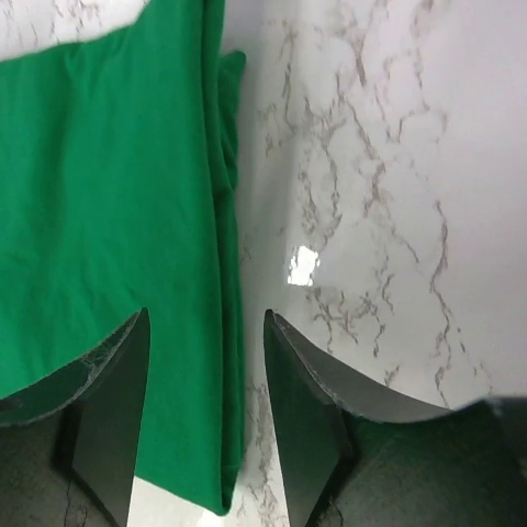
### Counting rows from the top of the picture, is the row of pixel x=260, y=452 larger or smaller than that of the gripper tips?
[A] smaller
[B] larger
B

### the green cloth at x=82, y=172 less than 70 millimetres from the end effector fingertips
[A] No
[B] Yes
A

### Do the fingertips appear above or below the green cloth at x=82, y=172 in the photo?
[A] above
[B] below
B

